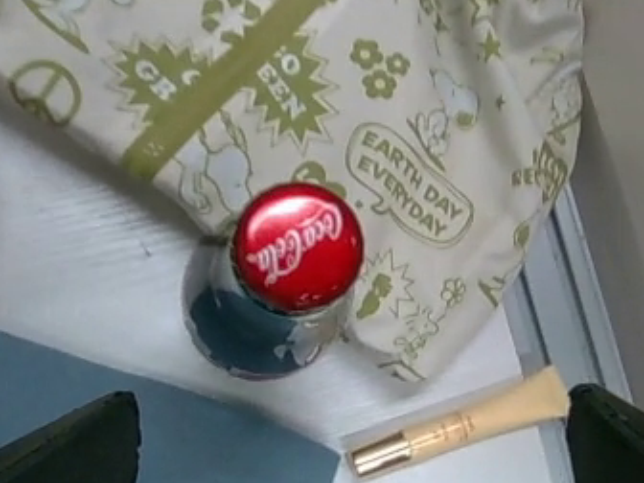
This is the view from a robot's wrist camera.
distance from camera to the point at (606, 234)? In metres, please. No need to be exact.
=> 0.44
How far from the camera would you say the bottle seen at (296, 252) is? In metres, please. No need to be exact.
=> 0.15
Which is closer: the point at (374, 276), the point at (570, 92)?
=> point at (374, 276)
